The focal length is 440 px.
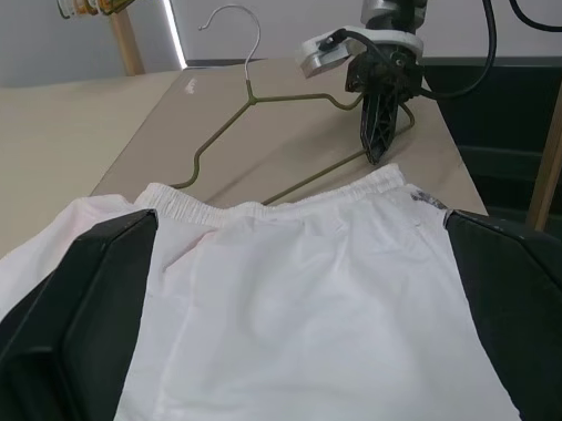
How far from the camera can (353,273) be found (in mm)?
310

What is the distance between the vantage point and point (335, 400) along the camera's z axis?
0.240 meters

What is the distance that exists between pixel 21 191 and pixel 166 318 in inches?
12.06

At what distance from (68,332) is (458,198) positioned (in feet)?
1.195

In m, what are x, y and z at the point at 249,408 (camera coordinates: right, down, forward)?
(-0.017, 0.108, 0.239)

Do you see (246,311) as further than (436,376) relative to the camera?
Yes

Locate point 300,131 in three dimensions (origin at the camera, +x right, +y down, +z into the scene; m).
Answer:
(0.022, -0.093, 0.509)

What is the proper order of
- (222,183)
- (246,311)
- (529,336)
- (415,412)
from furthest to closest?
(222,183) > (246,311) > (415,412) > (529,336)

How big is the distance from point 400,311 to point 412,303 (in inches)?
0.42

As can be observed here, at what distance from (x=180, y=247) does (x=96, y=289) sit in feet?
0.931

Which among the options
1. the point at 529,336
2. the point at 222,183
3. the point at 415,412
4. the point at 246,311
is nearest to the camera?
the point at 529,336

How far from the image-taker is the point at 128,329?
82mm

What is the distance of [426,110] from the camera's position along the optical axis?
51.2 centimetres

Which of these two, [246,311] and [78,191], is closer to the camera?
[246,311]

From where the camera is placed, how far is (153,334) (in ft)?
0.926

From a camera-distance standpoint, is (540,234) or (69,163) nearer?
(540,234)

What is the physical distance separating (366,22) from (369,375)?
12.94 inches

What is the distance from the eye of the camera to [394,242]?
1.072 ft

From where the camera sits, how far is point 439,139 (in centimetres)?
45.8

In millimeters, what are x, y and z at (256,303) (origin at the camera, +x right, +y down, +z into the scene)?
(-17, 62, 297)

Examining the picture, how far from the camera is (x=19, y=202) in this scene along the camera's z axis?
46.4 centimetres

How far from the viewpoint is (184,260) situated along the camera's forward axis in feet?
1.093

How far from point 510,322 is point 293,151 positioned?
406 mm
